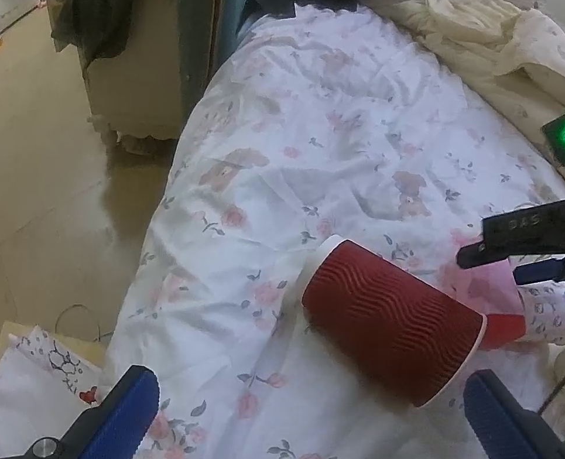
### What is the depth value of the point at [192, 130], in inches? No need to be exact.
~17 in.

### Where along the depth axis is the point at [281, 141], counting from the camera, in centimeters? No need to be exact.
~36 cm.

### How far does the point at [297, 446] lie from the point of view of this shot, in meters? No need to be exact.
~0.21 m.

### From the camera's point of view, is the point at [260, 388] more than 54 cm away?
No.

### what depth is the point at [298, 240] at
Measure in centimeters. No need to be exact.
~31 cm.

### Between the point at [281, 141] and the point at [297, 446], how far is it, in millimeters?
~279 mm.

